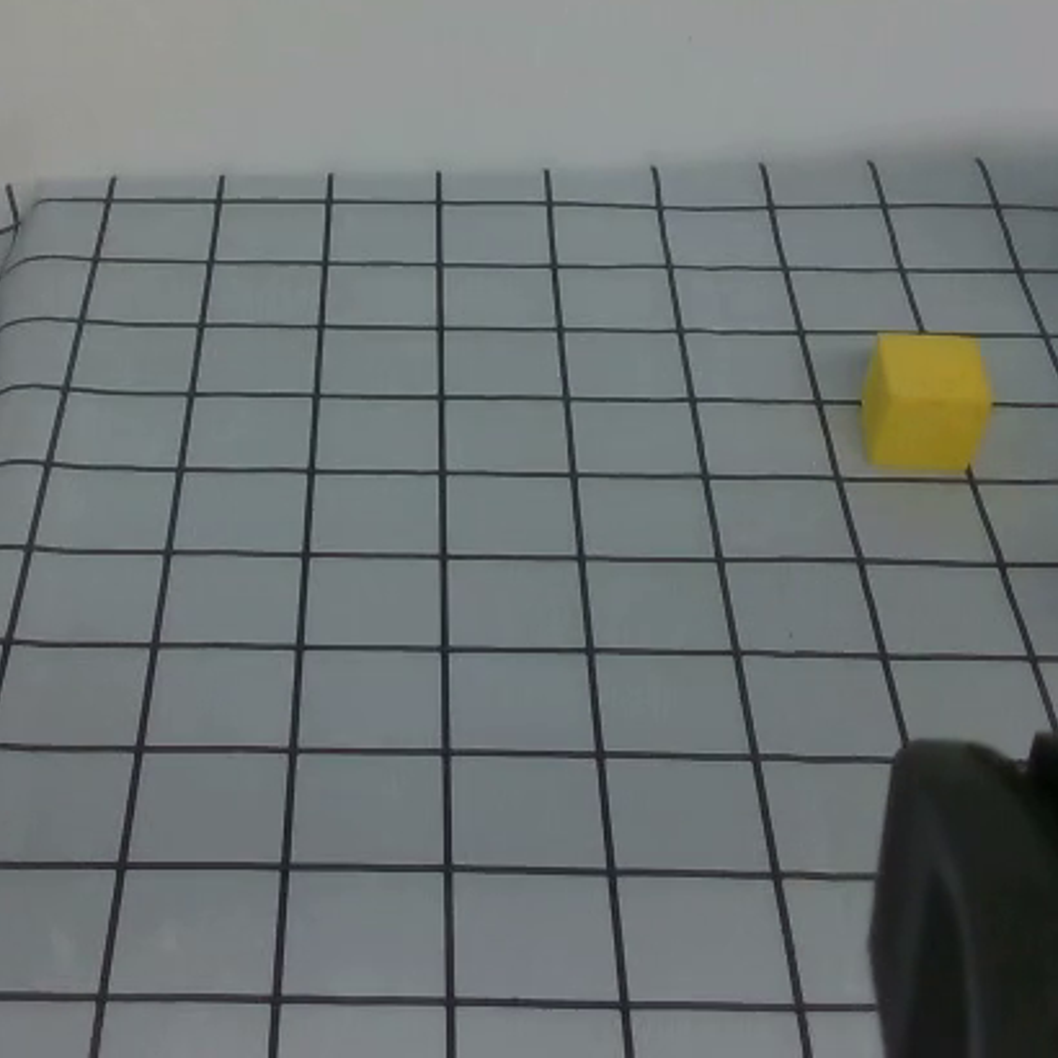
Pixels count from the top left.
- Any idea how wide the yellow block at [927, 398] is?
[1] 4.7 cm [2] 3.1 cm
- [1]
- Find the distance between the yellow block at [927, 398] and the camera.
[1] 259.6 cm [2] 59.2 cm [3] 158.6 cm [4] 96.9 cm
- [2]
